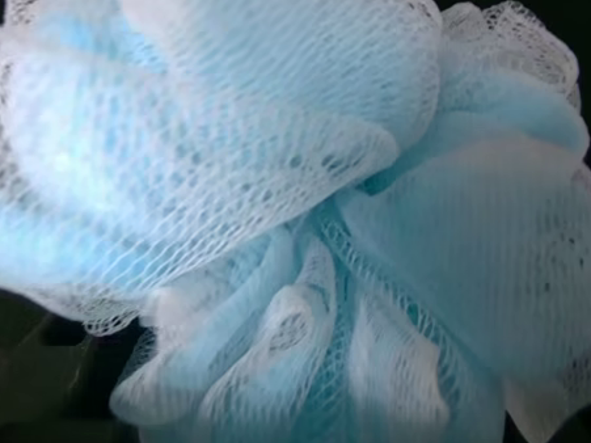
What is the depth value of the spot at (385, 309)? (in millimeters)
74 millimeters

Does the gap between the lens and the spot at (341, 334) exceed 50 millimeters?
yes

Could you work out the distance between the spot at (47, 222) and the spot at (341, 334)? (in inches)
2.0 inches

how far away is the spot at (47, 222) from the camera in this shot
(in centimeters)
6.8 centimeters

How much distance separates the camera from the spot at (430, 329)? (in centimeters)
7.3 centimeters

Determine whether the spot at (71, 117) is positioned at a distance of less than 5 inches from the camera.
yes

